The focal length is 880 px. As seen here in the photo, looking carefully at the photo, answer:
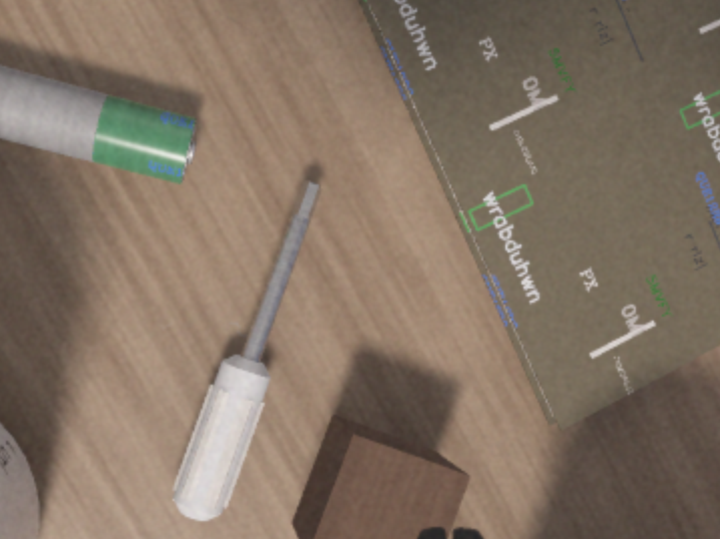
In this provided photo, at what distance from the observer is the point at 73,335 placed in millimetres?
241

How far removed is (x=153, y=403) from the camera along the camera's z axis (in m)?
0.245

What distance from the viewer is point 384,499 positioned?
8.77 inches

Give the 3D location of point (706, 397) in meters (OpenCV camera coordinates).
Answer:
(0.110, 0.041, 0.277)

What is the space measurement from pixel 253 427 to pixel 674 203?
14.2 cm

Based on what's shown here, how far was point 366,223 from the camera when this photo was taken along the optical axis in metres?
0.257

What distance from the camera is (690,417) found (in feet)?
0.905

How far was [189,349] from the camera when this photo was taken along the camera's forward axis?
0.247m

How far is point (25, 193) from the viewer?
0.239m

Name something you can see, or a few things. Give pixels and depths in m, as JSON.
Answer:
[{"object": "cube", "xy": [374, 499], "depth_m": 0.222}, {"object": "battery", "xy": [59, 117], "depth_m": 0.223}, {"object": "book", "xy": [634, 77], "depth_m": 0.263}, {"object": "screwdriver", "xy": [239, 389], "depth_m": 0.235}]

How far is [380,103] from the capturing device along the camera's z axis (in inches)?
10.14

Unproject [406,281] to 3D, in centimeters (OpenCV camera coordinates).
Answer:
(1.4, 0.4, 25.9)
